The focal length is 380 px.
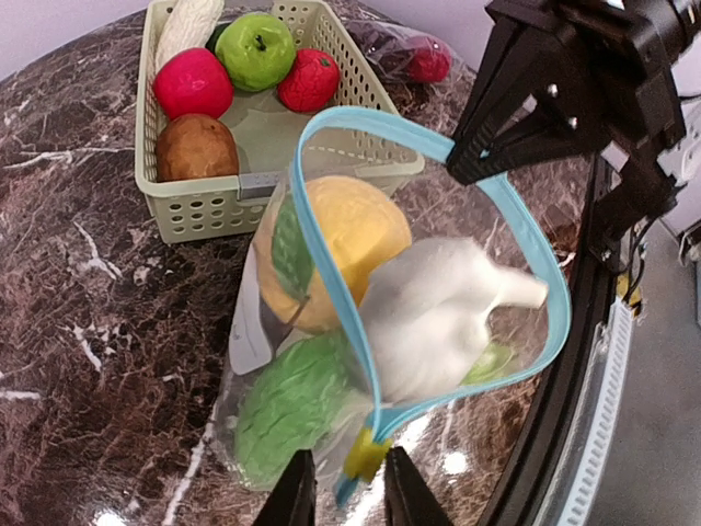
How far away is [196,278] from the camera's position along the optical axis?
0.272 meters

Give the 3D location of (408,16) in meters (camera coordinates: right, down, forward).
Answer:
(0.134, -0.494, 0.631)

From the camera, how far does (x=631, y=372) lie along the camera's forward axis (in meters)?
0.355

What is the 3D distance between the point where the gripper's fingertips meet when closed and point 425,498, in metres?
0.031

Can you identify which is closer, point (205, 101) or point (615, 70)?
point (615, 70)

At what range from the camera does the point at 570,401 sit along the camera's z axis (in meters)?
0.312

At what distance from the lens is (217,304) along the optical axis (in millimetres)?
268

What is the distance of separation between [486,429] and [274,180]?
256 mm

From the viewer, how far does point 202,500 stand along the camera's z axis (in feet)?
0.661

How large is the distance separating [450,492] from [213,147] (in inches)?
10.48

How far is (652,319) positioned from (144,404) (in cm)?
61.9

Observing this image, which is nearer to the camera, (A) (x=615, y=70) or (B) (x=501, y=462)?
(A) (x=615, y=70)

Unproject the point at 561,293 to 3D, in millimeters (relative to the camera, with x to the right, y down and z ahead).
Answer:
(109, 14, 164)

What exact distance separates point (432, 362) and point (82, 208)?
30.0cm

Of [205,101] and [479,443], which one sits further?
[205,101]

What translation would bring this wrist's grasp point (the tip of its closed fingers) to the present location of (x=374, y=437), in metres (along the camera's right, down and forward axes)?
(0.006, -0.008, 0.001)

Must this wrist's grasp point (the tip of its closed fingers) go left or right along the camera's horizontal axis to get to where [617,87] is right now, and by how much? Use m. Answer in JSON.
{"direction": "right", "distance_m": 0.101}

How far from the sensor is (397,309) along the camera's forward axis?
0.422 ft

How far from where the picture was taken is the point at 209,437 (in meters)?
0.223

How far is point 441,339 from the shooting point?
5.29 inches

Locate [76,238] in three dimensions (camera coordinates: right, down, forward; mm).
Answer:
(-217, -21, 255)

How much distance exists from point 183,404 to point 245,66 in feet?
0.924

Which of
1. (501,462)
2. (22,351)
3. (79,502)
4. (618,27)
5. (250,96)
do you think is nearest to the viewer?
(618,27)

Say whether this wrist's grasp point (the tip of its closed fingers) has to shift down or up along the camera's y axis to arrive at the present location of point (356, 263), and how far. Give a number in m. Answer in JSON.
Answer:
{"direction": "up", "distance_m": 0.054}

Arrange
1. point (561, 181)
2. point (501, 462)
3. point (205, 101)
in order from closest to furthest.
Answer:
point (501, 462) → point (205, 101) → point (561, 181)

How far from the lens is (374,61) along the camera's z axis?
0.386 meters

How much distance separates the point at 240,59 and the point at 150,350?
0.252m
